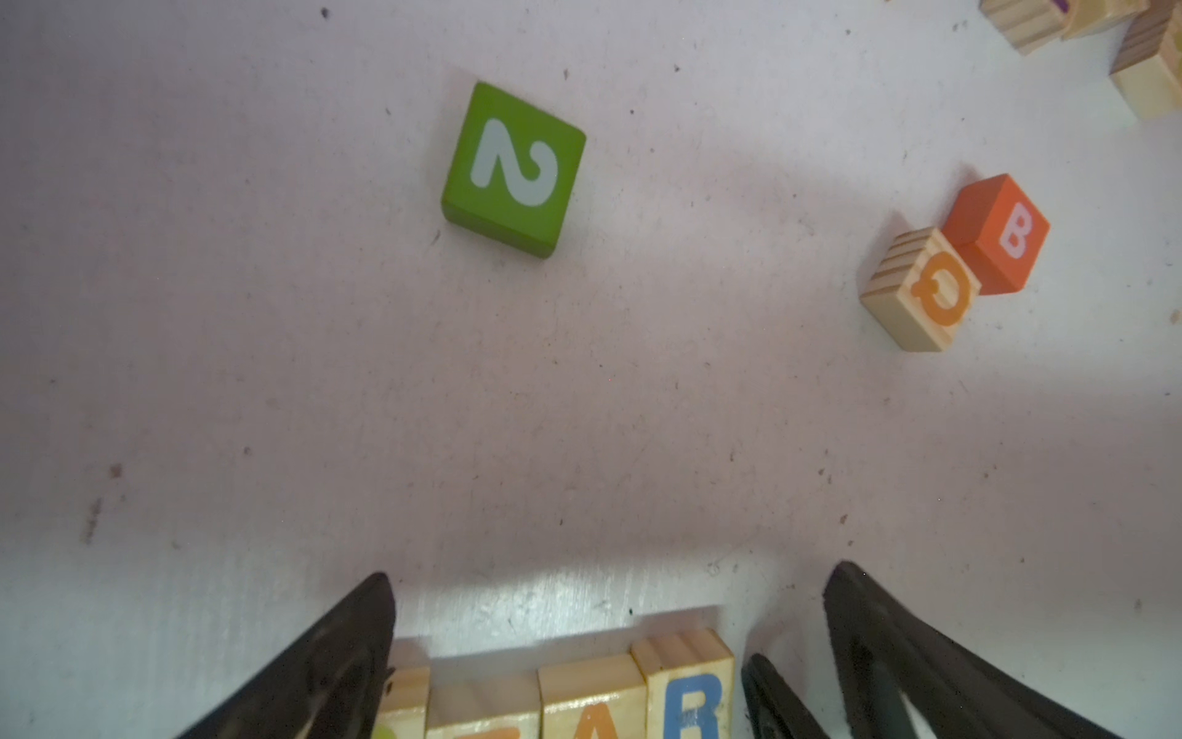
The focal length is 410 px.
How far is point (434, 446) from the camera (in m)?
0.11
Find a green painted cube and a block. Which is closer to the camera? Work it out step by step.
Green painted cube: at (506, 201), depth ≈ 10.2 cm
Block: at (921, 288), depth ≈ 14.1 cm
Depths: 10.2 < 14.1
Answer: green painted cube
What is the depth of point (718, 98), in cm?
13.3
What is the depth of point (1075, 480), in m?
0.19
